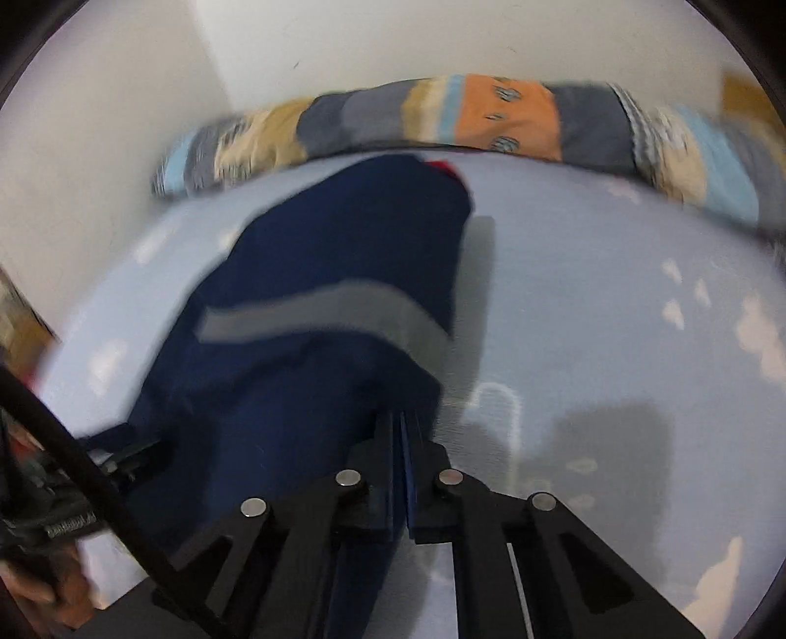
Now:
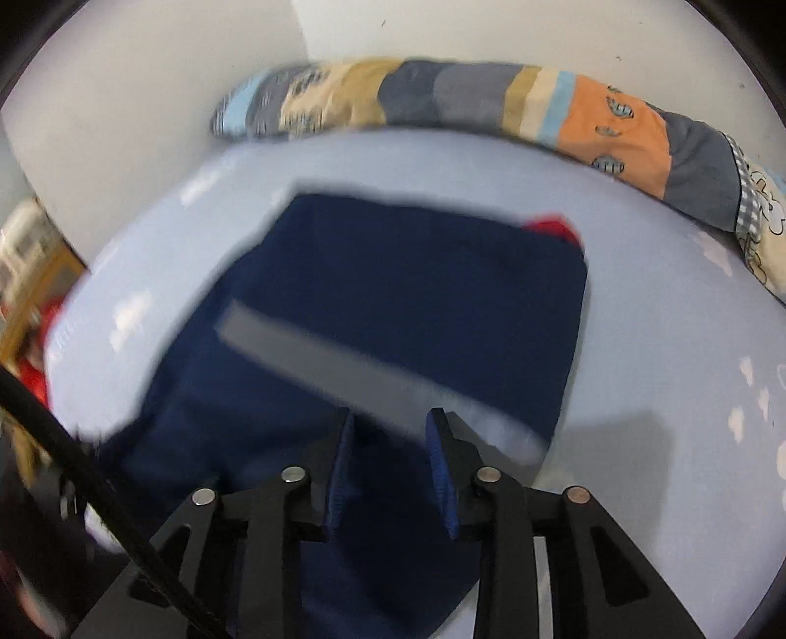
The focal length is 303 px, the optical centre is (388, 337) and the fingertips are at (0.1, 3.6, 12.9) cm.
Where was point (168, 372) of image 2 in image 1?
[154, 385]
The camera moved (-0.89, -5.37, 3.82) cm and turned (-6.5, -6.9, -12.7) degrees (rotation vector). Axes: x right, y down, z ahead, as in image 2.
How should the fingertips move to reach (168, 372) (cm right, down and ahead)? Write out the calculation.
Same point in image 1: (154, 385)
Lens distortion: too large to triangulate
Depth ~ 18.3 cm
Right of the camera ~ -16.5 cm
Down from the camera ~ 2.6 cm
Offset = (right, down, depth) - fingertips = (-16.5, 2.6, 18.3) - (0.1, 3.6, 12.9) = (-16.6, -1.0, 5.4) cm
Between the fingers? no
